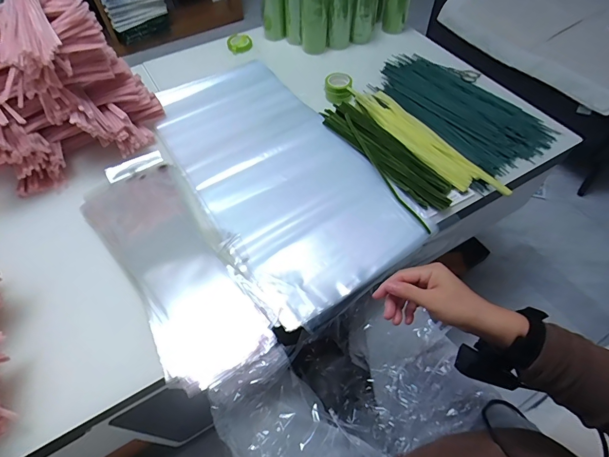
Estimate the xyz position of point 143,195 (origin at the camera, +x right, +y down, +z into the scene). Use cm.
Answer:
(-29.8, -6.2, 66.8)

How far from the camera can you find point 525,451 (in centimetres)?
46.5

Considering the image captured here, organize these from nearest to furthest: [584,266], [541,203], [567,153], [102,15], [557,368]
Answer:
1. [557,368]
2. [567,153]
3. [584,266]
4. [541,203]
5. [102,15]

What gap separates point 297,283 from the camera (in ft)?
1.84

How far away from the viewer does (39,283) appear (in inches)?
26.74

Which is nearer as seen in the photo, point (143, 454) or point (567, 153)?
point (567, 153)

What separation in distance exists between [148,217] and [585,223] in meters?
1.48

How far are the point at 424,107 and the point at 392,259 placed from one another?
399 millimetres

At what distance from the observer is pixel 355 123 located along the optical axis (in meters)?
0.75

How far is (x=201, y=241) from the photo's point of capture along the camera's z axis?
586 millimetres

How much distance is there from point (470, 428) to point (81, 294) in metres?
0.72

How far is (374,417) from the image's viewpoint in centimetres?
56.7

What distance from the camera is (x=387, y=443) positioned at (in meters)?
0.55

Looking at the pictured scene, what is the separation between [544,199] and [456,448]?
3.977ft

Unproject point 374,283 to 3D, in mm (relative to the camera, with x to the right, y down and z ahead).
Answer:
(109, 87, 569)

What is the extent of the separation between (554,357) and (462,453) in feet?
0.59

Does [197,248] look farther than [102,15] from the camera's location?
No

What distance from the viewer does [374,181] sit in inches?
26.24

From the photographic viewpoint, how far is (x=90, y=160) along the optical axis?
29.04 inches

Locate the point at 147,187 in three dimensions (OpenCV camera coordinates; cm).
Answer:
(-29.7, -7.8, 68.1)

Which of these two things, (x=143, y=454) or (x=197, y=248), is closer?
(x=197, y=248)

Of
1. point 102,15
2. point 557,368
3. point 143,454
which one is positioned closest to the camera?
point 557,368

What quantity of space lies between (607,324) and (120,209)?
1398 millimetres
